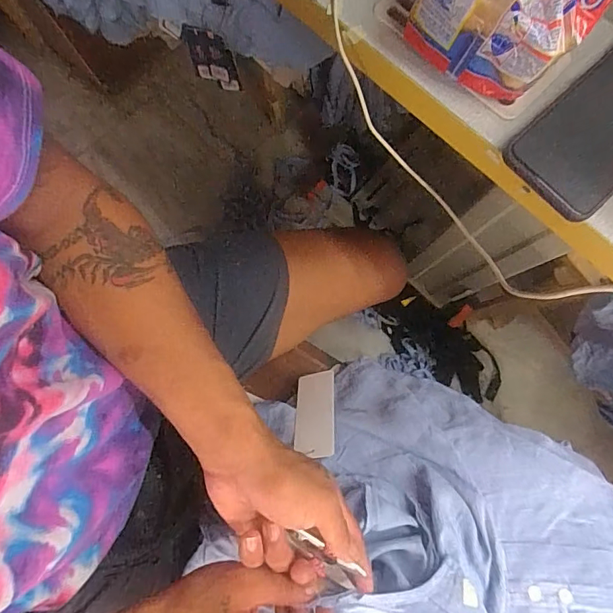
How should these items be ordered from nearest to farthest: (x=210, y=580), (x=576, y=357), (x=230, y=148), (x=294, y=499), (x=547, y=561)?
(x=294, y=499), (x=210, y=580), (x=547, y=561), (x=576, y=357), (x=230, y=148)

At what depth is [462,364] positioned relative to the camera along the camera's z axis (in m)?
1.032

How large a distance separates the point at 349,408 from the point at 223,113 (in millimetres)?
862

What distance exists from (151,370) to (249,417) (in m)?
0.078

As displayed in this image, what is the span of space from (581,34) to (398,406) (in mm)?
386

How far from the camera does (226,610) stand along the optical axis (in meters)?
0.349

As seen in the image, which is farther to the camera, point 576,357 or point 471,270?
point 471,270

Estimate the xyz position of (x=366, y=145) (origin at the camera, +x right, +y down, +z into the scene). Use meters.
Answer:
(0.136, -0.366, 0.960)

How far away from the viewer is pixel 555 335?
98.1 cm

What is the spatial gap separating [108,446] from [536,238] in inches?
20.39

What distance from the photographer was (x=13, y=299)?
23.1cm

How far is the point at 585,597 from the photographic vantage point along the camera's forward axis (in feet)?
1.438

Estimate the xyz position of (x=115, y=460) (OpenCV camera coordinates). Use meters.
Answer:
(-0.151, 0.119, 0.366)

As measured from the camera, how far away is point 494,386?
103.5 cm

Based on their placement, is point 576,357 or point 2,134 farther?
point 576,357

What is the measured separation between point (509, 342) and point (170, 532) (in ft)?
2.729

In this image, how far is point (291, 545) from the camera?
0.370 m

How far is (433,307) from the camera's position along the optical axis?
0.986 m

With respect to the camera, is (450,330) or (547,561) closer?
(547,561)

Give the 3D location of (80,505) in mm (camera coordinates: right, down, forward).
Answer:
(-156, 136, 326)

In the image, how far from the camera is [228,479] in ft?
1.090

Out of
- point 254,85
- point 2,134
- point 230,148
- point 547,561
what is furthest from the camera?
point 230,148

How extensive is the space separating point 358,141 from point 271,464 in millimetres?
807
